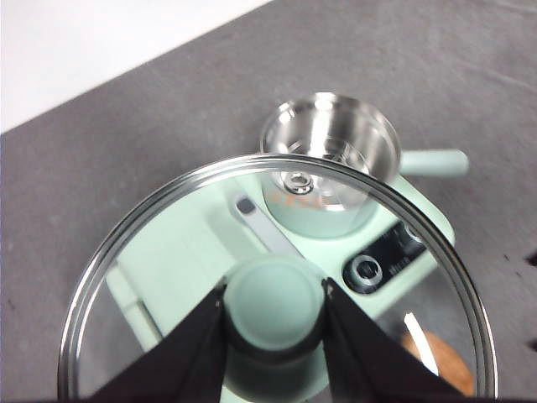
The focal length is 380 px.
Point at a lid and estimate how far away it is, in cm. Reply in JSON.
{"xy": [216, 222], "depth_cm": 44.7}
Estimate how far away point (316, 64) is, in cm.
68.2
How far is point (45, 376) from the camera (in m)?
0.44
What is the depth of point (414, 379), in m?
0.07
